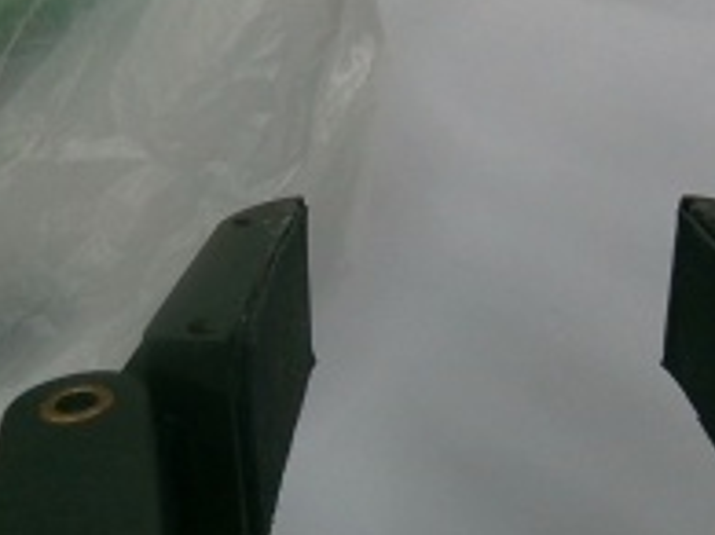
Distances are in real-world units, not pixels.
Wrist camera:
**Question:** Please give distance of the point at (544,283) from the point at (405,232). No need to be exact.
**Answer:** About 4 centimetres apart.

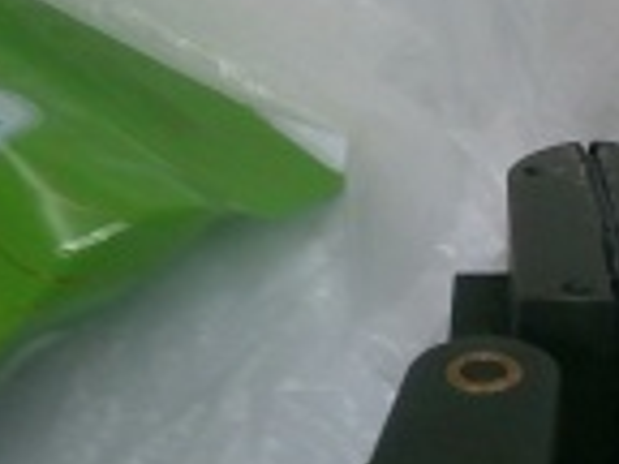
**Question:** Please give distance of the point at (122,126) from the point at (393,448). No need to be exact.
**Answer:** About 6 centimetres apart.

